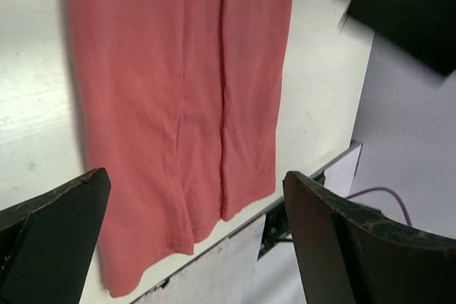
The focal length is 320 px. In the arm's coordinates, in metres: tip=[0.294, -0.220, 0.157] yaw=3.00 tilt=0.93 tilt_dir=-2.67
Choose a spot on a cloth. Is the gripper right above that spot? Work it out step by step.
Cloth: pixel (178, 24)
Spot straight below the gripper: (63, 114)
Error right in the image ~ 0.108 m
Error up in the image ~ 0.058 m
Image right, in the arm's axes = (cos(yaw), sin(yaw)) = (cos(3.00), sin(3.00)) = (-0.990, 0.141)
Image up, in the arm's axes = (-sin(yaw), cos(yaw)) = (-0.141, -0.990)
Move = error right * image right + error up * image up = 0.108 * (-0.990, 0.141) + 0.058 * (-0.141, -0.990) = (-0.115, -0.042) m
New position = tip + move = (0.294, -0.220) + (-0.115, -0.042) = (0.179, -0.262) m
Distance to move = sqrt((-0.115)**2 + (-0.042)**2) = 0.122 m
Lined up (within 0.02 m)? 0.122 >= 0.02, so no
